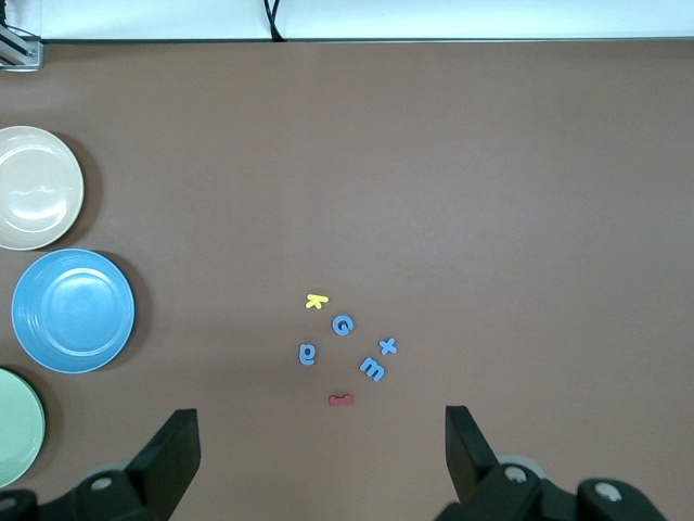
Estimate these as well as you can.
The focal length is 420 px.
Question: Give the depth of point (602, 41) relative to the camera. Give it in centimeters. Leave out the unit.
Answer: 65.9

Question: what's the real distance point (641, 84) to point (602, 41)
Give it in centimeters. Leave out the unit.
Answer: 9.1

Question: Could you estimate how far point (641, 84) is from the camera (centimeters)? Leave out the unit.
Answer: 65.7

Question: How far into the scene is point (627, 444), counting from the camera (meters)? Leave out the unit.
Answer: 0.660

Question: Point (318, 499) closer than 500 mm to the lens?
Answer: No

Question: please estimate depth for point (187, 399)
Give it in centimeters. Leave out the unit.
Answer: 68.2

